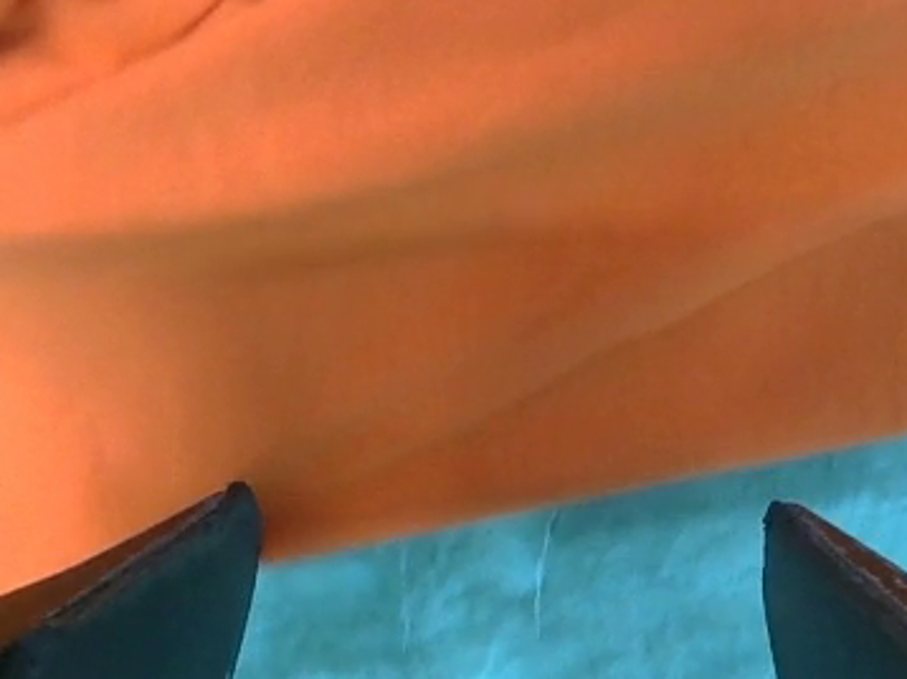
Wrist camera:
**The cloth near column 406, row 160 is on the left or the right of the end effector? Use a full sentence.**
Horizontally, the cloth near column 406, row 160 is offset from the gripper to the left.

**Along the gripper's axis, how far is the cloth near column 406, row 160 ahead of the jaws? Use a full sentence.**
The gripper's remaining advance to be level with the cloth near column 406, row 160 is 2.0 centimeters.

